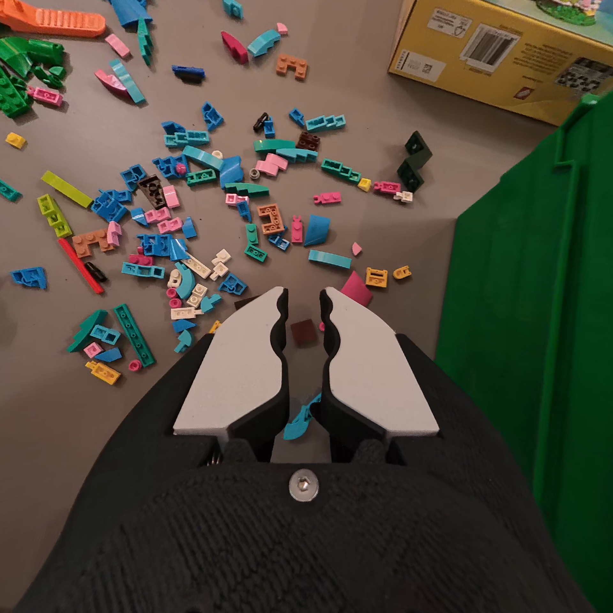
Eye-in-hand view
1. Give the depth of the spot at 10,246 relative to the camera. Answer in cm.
18.3 cm
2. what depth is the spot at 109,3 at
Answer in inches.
8.1 in
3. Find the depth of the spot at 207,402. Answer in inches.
2.8 in
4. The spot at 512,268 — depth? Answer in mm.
143 mm
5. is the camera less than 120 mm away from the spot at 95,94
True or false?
False
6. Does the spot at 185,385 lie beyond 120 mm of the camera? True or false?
False
